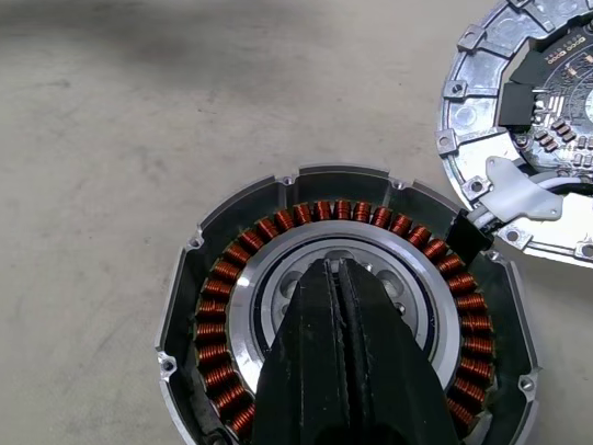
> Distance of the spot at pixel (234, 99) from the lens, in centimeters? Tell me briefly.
From the lens, the spot at pixel (234, 99) is about 19.0 cm away.
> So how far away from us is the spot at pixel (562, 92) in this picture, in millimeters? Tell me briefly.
In camera coordinates, the spot at pixel (562, 92) has a depth of 116 mm.
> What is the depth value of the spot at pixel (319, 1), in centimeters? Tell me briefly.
Looking through the camera, the spot at pixel (319, 1) is about 24.1 cm away.
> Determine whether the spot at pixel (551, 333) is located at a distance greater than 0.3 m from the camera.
no
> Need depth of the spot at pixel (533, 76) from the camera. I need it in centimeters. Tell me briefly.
From the viewpoint of this photo, the spot at pixel (533, 76) is 11.9 cm away.
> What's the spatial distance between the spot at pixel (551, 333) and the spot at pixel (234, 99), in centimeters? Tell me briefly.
distance from the spot at pixel (551, 333) to the spot at pixel (234, 99) is roughly 14.8 cm
